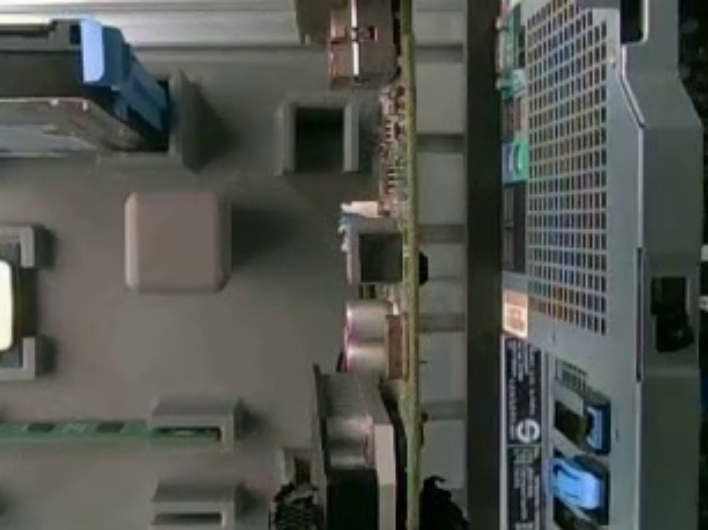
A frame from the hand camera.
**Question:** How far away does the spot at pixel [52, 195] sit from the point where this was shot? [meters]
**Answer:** 0.389 meters from the camera.

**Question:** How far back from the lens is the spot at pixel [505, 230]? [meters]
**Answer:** The depth is 0.385 meters.

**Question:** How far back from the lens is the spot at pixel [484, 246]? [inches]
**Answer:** It's roughly 15.5 inches from the lens.

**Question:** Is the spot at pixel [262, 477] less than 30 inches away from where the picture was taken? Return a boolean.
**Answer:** True

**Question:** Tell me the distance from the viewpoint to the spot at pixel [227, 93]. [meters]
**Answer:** It's 0.396 meters away.

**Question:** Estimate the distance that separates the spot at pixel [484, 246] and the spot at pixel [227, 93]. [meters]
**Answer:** They're about 0.130 meters apart.

